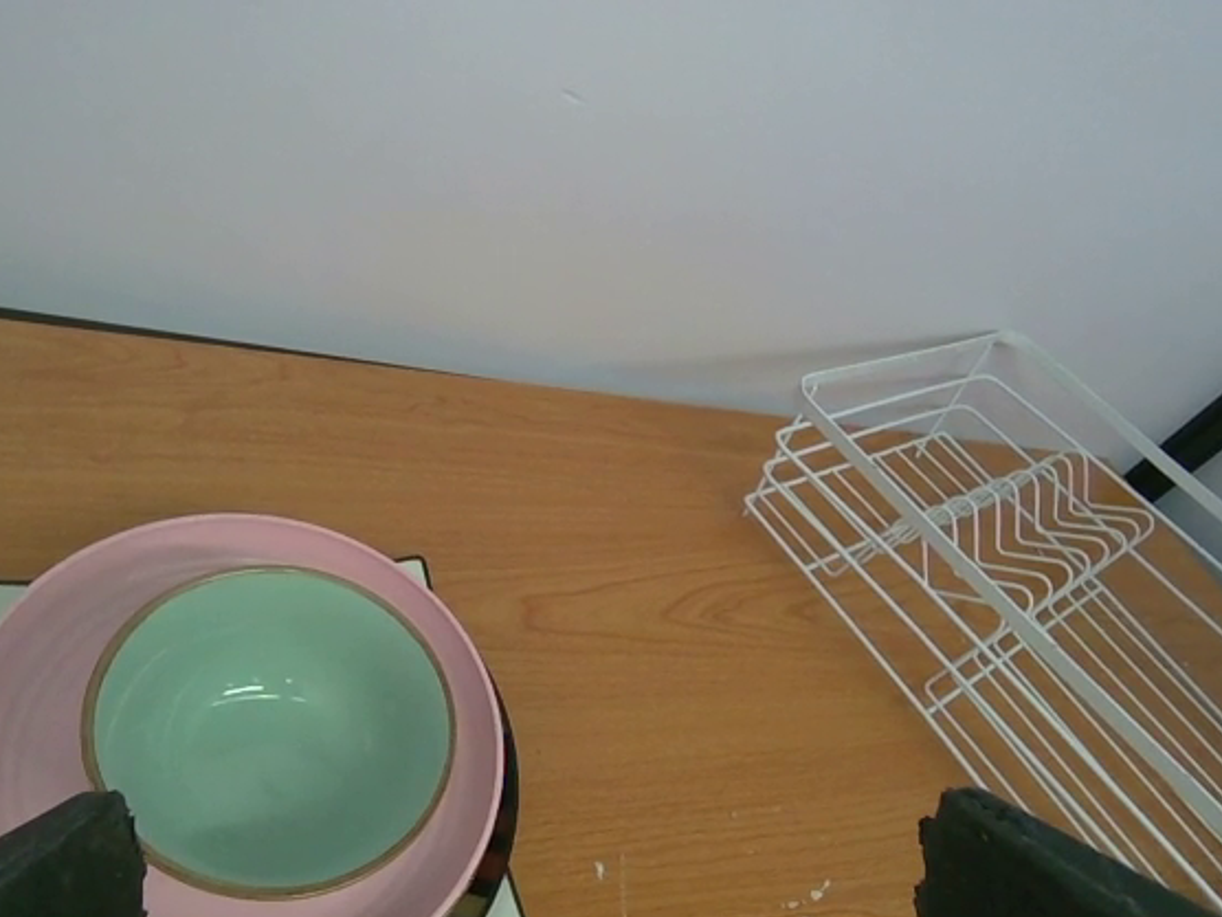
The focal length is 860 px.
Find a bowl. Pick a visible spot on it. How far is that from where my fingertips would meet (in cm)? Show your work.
Where the fingertips would meet: at (526, 845), depth ≈ 9.5 cm
Bowl: at (269, 713), depth ≈ 32.4 cm
Forward = object depth - fingertip depth = 32.4 - 9.5 = 22.9 cm
Right of the fingertips ≈ -9.4 cm
Down from the fingertips ≈ 3.4 cm
Straight-line distance = √(forward² + right² + down²) = √(22.9² + (-9.4)² + 3.4²) = 25.0 cm
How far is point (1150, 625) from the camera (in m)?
0.680
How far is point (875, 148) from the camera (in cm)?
53.3
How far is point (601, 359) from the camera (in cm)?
62.7
